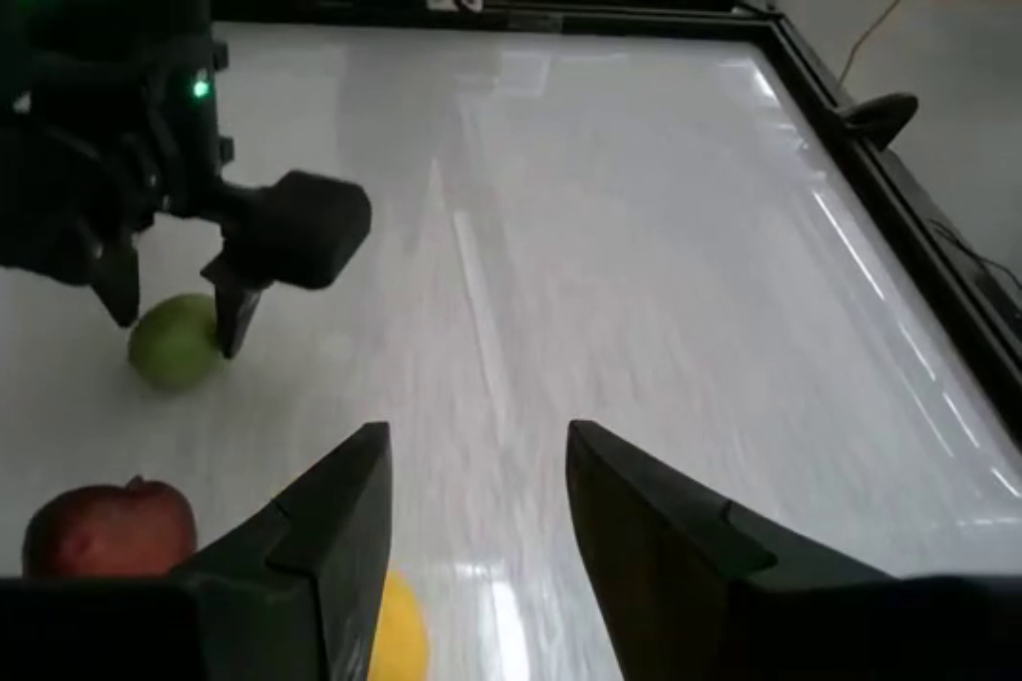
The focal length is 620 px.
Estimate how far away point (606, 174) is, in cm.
48.6
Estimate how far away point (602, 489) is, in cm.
8.7
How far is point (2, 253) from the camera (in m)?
0.220
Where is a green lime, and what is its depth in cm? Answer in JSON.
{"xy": [174, 349], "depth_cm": 32.0}
